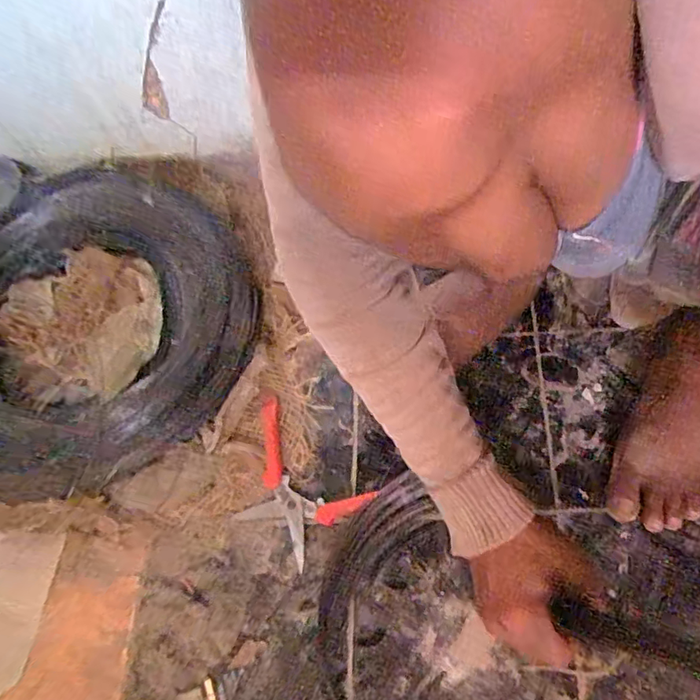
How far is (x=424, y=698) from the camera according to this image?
0.397 metres

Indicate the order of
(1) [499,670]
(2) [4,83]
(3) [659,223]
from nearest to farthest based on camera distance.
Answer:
1. (3) [659,223]
2. (1) [499,670]
3. (2) [4,83]

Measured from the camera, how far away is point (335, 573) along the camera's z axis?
46.2 cm

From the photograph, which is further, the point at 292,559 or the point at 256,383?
the point at 256,383

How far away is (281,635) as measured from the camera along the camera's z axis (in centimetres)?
44.5

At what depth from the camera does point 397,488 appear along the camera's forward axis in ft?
1.570

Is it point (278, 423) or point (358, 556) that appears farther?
point (278, 423)

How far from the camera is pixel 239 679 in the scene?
432mm

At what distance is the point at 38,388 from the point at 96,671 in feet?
0.906

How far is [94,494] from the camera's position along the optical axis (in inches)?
20.30

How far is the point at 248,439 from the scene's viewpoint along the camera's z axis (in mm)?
535

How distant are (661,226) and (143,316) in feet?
1.615

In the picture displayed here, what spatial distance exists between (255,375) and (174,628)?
0.820 ft

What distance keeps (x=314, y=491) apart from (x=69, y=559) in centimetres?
23.5

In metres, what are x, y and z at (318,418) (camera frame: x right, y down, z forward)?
(-0.028, 0.076, 0.539)

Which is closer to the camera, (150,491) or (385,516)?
(385,516)

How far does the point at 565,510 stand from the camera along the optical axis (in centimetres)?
45.1

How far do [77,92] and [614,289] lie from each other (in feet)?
2.213

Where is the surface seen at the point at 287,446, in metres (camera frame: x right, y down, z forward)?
(-0.058, 0.102, 0.527)

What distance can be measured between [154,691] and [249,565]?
0.125 meters

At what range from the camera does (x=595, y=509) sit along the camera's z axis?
17.49 inches

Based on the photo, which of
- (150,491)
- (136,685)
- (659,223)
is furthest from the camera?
(150,491)

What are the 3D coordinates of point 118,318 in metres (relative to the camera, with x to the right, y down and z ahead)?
(-0.232, -0.024, 0.589)
